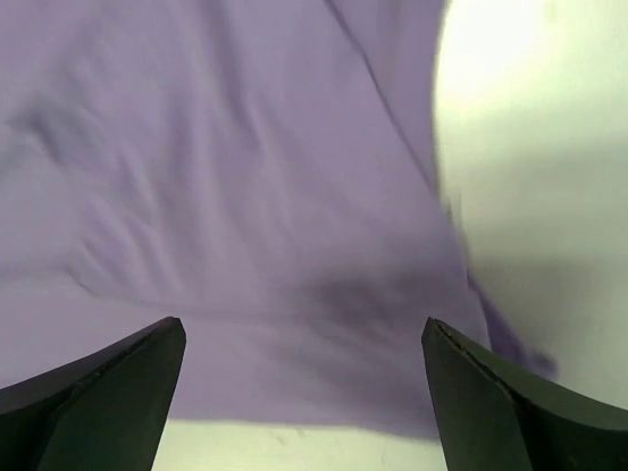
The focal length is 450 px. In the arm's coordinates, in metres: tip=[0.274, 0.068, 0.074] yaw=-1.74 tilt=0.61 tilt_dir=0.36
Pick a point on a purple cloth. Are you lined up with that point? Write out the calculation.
Purple cloth: at (214, 163)
Going straight down, the gripper lands at: (357, 264)
Offset right in the picture ~ -0.073 m
Offset up in the picture ~ 0.043 m
Picture right, in the arm's axes = (cos(yaw), sin(yaw)) = (cos(-1.74), sin(-1.74)) = (-0.168, -0.986)
Picture up, in the arm's axes = (-sin(yaw), cos(yaw)) = (0.986, -0.168)
Move = offset right * picture right + offset up * picture up = -0.073 * (-0.168, -0.986) + 0.043 * (0.986, -0.168) = (0.055, 0.065) m
Target = tip + move = (0.274, 0.068) + (0.055, 0.065) = (0.329, 0.133) m
Distance to move = sqrt(0.055**2 + 0.065**2) = 0.085 m
Lined up (within 0.02 m)? 0.085 >= 0.02, so no
